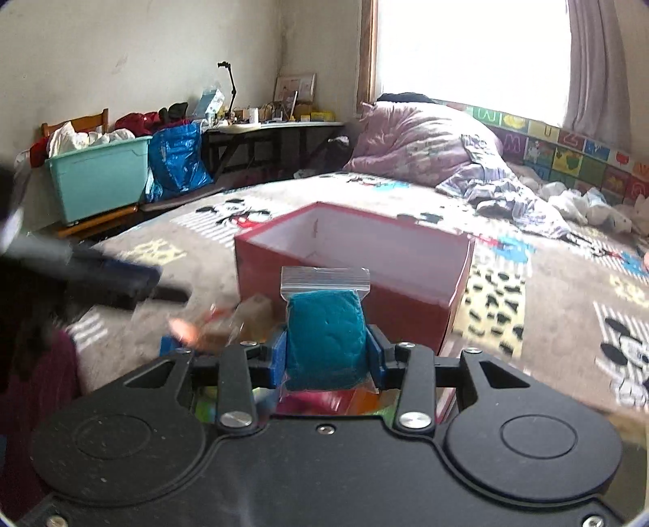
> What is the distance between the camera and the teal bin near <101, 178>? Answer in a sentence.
The distance from the camera to the teal bin near <101, 178> is 97.4 cm.
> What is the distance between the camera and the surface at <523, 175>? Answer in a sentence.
The distance from the camera to the surface at <523, 175> is 128.7 cm.
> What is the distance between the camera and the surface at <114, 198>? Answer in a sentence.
The distance from the camera to the surface at <114, 198> is 105.2 cm.
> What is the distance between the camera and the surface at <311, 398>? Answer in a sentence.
The distance from the camera to the surface at <311, 398> is 24.8 cm.
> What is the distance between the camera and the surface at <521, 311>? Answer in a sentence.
The distance from the camera to the surface at <521, 311> is 42.9 cm.
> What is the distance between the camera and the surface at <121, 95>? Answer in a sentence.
The distance from the camera to the surface at <121, 95> is 122.1 cm.
